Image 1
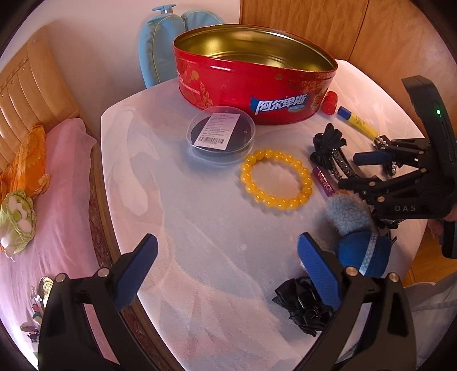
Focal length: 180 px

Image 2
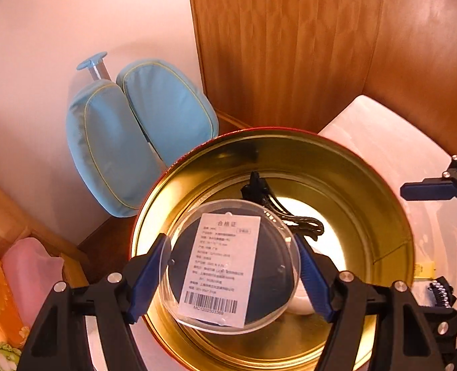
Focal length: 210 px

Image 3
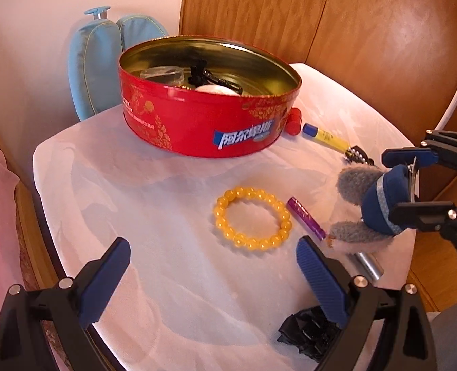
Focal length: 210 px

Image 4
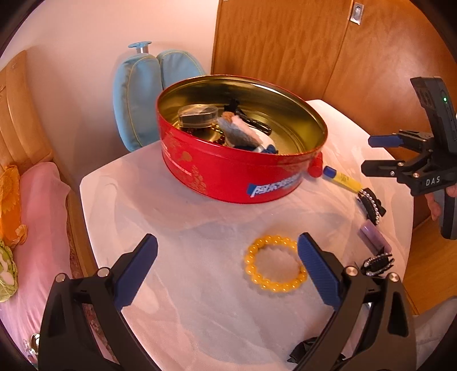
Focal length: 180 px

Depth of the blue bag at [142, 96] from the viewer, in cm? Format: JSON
{"result_cm": 51.0}

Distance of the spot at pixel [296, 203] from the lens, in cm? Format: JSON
{"result_cm": 23.8}

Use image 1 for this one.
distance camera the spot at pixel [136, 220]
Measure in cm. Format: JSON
{"result_cm": 16.2}

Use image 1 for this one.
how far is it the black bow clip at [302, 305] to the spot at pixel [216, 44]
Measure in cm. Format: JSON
{"result_cm": 45.9}

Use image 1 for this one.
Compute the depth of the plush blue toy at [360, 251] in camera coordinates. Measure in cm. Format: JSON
{"result_cm": 10.8}

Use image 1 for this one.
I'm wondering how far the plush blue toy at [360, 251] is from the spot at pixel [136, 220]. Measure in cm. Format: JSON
{"result_cm": 21.3}

